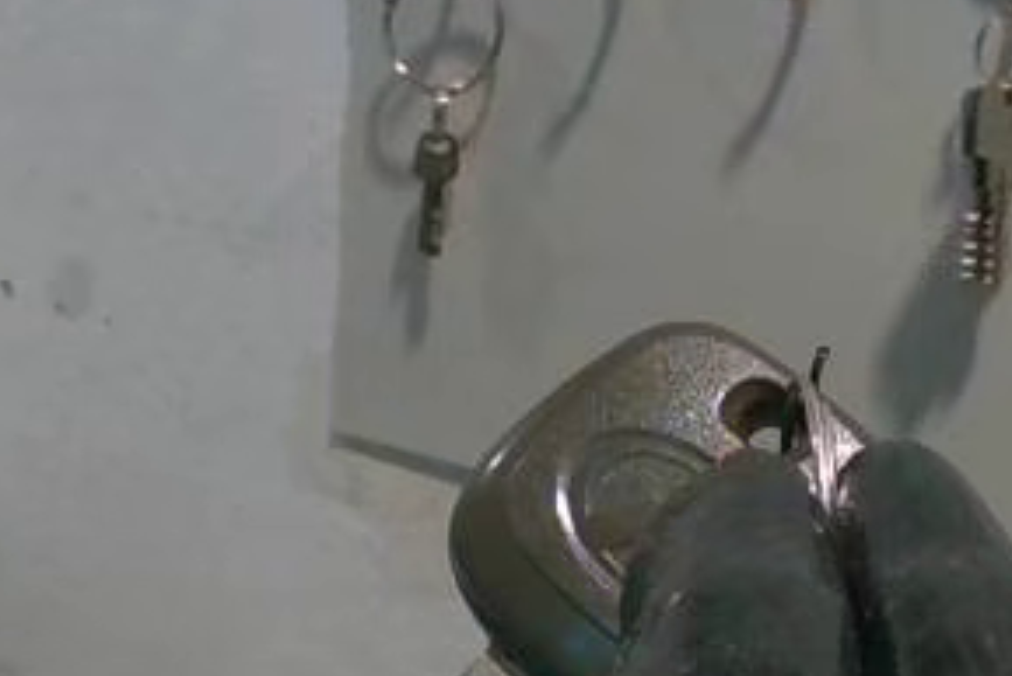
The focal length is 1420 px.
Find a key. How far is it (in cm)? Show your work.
Pixel: (996, 106)
Endpoints: (997, 78), (997, 278)
Size in the image = 278 - 78 = 200 px
True size: about 5.0 cm
Distance = focal length * true size / size in the image = 1420 * 5.0 / 200 = 35.5 cm
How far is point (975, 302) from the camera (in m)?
0.37
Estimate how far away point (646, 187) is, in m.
0.41
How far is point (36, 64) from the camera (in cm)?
54.2
